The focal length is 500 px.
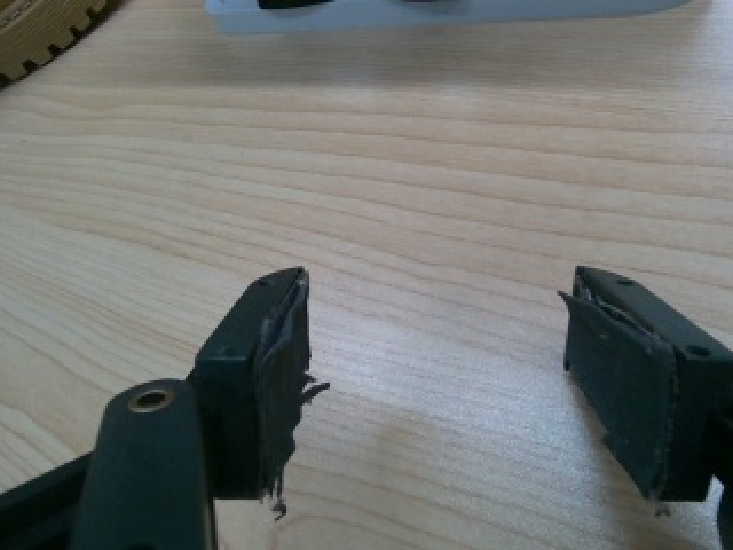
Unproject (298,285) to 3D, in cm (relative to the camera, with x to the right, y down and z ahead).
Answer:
(-1.2, 0.2, 9.4)

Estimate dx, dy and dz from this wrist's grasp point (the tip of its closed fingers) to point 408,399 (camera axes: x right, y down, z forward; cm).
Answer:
(-0.5, 2.3, 0.7)

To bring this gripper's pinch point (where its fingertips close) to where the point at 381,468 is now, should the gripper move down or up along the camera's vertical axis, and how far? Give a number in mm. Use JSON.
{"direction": "down", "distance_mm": 37}

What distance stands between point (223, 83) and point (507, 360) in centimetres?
19.3

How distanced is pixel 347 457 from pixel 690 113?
131 mm

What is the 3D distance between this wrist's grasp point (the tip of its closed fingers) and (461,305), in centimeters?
1.8

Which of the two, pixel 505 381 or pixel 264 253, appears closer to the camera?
pixel 505 381

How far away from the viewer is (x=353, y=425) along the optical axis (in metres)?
0.120

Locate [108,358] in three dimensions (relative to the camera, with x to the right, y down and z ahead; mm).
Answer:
(-82, 27, 164)

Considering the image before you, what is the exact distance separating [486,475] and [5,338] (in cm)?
18.0

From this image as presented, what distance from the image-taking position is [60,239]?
0.699ft

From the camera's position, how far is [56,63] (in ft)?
1.093

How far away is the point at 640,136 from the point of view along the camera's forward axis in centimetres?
13.6

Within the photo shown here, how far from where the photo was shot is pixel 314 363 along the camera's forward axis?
134mm

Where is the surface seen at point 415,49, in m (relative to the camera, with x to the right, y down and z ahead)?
(0.020, -0.090, 0.198)

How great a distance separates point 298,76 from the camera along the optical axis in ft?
0.713

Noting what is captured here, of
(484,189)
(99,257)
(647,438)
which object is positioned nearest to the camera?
(647,438)

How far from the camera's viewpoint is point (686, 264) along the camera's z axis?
111 mm

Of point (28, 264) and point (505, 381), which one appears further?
point (28, 264)

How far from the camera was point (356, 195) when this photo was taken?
0.164 metres

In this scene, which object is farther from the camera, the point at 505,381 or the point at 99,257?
the point at 99,257

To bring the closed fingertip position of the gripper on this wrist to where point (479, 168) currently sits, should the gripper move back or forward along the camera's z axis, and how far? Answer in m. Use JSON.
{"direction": "forward", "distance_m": 0.039}

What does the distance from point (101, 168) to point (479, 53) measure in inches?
6.85

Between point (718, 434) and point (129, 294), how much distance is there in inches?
6.82

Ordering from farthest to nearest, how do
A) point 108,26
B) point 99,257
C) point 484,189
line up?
1. point 108,26
2. point 99,257
3. point 484,189

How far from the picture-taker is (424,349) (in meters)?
0.124

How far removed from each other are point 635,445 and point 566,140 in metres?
0.100
